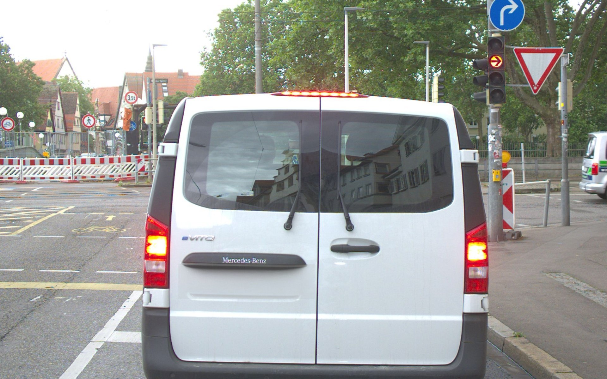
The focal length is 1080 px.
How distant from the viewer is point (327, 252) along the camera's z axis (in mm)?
5419

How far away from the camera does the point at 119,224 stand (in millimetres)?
20650

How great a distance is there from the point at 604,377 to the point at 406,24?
114ft

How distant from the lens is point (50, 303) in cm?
1099

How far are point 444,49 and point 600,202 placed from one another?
2383 centimetres

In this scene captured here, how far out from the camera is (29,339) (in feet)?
29.2

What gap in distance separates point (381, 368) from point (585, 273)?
28.0 ft

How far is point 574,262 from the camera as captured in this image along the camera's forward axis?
14652 mm

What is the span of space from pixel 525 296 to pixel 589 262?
378cm

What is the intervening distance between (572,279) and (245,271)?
830 cm

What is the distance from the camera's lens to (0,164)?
46.0 metres

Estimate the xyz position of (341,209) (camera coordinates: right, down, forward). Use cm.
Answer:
(20, 12, 547)

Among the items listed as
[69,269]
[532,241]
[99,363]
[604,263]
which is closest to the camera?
[99,363]

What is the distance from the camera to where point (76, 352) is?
27.6 feet

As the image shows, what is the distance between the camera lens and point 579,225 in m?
20.8

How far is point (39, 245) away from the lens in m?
16.5

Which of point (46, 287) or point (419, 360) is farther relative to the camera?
point (46, 287)

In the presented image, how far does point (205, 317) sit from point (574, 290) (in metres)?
7.39

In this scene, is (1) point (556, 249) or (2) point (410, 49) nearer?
(1) point (556, 249)

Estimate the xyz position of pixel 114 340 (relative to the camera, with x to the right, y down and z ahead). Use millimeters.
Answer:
(-1539, 1270, 8933)

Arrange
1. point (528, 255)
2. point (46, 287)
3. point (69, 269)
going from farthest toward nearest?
point (528, 255)
point (69, 269)
point (46, 287)

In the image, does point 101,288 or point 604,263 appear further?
point 604,263

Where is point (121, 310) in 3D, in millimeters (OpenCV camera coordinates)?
(-1736, 1202, 10479)
